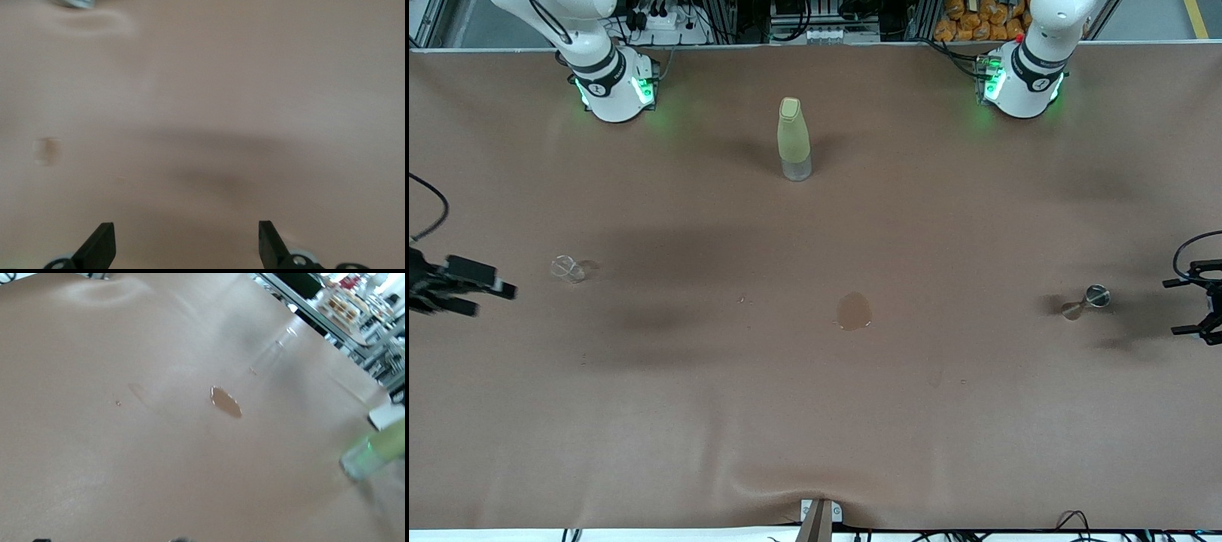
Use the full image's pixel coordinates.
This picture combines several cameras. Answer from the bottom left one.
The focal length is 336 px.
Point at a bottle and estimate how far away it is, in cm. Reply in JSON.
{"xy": [394, 442], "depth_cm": 74.0}
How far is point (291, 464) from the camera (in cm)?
70.0
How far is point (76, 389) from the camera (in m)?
0.49
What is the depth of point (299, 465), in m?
0.71
